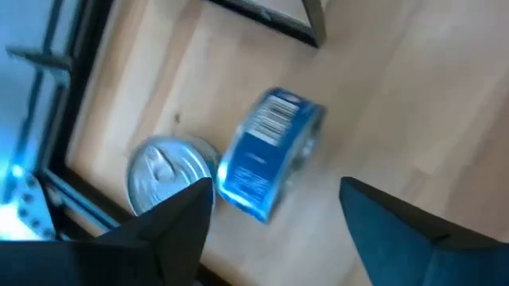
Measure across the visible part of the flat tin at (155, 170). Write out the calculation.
Real size ≈ 8.0 cm
Edges: (127, 185), (206, 144)
Size in pixels = √((206 - 127)² + (185 - 144)²) = 89 px
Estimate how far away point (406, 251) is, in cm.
6.7
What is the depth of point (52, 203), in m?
0.273
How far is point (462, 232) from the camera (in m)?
0.062
